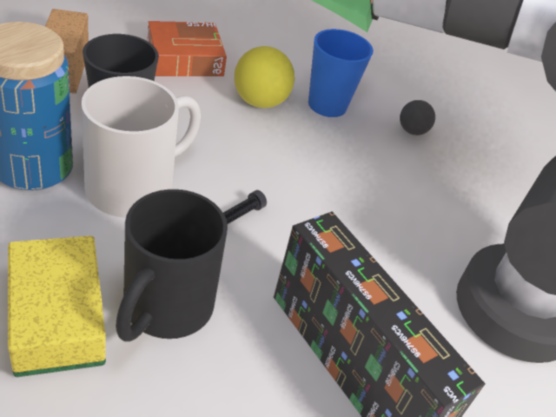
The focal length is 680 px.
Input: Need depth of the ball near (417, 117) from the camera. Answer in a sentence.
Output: Along the camera's viewing axis, the ball near (417, 117) is 0.742 m out.
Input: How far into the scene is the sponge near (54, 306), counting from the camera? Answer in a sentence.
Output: The sponge near (54, 306) appears at a camera distance of 0.482 m.
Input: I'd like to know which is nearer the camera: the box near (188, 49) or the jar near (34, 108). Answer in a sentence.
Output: Looking at the box near (188, 49) and the jar near (34, 108), the camera sits closer to the jar.
